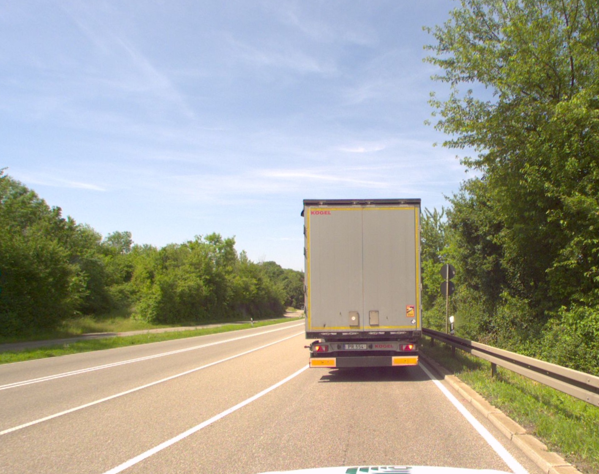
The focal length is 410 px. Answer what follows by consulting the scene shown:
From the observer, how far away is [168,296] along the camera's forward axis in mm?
46647

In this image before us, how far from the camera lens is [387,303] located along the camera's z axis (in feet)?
28.9

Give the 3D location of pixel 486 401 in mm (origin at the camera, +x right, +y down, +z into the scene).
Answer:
(2907, 2504, 5706)

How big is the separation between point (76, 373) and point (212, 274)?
48.1 meters

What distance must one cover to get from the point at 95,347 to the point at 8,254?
11.9 m

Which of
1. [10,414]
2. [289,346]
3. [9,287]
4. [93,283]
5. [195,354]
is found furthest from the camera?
[93,283]

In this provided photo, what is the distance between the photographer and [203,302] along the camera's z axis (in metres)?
55.5

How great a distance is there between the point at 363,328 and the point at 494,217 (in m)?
8.27

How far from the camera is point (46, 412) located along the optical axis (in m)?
6.97

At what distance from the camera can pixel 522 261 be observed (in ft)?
47.4

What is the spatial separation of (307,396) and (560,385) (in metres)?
4.37

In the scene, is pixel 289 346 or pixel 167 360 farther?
pixel 289 346

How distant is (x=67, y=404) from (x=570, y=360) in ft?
33.8

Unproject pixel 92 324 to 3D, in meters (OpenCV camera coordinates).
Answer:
(-18.55, 8.22, 40.81)

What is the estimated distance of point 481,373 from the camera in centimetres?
762

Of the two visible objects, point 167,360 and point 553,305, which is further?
point 167,360

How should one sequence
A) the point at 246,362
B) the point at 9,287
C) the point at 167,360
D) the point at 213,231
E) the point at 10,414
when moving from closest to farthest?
the point at 10,414, the point at 246,362, the point at 167,360, the point at 9,287, the point at 213,231

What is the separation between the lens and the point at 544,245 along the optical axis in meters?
12.1

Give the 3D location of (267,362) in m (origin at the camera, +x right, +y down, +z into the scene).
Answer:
(-0.94, 3.81, 12.54)

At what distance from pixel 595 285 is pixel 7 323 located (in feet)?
98.2

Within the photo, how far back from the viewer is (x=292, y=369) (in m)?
10.9

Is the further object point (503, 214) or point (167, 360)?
point (167, 360)

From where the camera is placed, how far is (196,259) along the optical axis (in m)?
59.2
